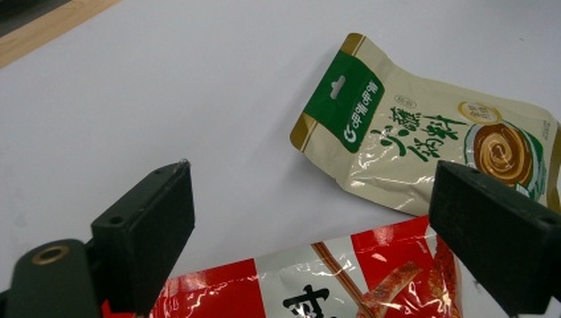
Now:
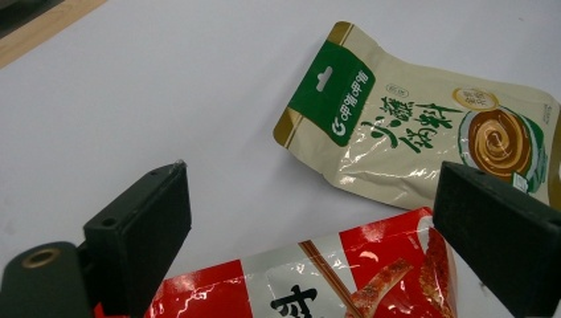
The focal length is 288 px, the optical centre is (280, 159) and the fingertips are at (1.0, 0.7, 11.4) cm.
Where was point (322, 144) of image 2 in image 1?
[334, 149]
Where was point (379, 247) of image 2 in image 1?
[388, 250]
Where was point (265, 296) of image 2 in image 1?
[277, 294]
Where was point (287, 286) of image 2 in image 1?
[300, 286]
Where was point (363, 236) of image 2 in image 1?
[374, 239]
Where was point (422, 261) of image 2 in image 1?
[431, 265]
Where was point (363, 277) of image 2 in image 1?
[374, 278]
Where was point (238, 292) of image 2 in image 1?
[251, 290]
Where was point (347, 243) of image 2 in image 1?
[358, 245]
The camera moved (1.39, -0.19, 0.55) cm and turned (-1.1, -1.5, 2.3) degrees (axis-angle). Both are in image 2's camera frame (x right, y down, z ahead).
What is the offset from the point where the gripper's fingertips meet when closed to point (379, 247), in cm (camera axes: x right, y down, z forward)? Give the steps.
In image 1: (388, 250)
Lens distortion: small
Corrected for the turn = (388, 250) rotated by (1.1, 1.5, -2.3) degrees = (400, 240)
Disparity in x = 400 - 379 = 21 px
Pixels from centre = 400 - 280 = 120 px
Depth = (focal length · move right - pixels from centre · move ahead) / disparity = (288 · 1.39 - 120 · 0.55) / 21 = (400.32 - 66) / 21 = 334.32 / 21 = 15.9 cm
Right of the camera = (x - centre x) · depth / focal length = (379 - 280) · 15.9 / 288 = 5.5 cm
Down from the camera = (y - centre y) · depth / focal length = (247 - 159) · 15.9 / 288 = 4.9 cm
Offset = (right, down, depth) - fingertips = (5.5, 4.9, 15.9) - (1.0, 0.7, 11.4) = (4.5, 4.2, 4.5) cm
If I closed now, would that point be between the fingertips? no
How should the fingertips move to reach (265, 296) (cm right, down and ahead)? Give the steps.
In image 1: (277, 294)
Lens distortion: small
Corrected for the turn = (277, 294) rotated by (1.1, 1.5, -2.3) degrees = (290, 287)
Disparity in x = 290 - 265 = 25 px
Pixels from centre = 290 - 280 = 10 px
Depth = (focal length · move right - pixels from centre · move ahead) / disparity = (288 · 1.39 - 10 · 0.55) / 25 = (400.32 - 5.5) / 25 = 394.82 / 25 = 15.8 cm
Right of the camera = (x - centre x) · depth / focal length = (265 - 280) · 15.8 / 288 = -0.8 cm
Down from the camera = (y - centre y) · depth / focal length = (296 - 159) · 15.8 / 288 = 7.5 cm
Offset = (right, down, depth) - fingertips = (-0.8, 7.5, 15.8) - (1.0, 0.7, 11.4) = (-1.8, 6.8, 4.4) cm
If I closed now, would that point be between the fingertips? no
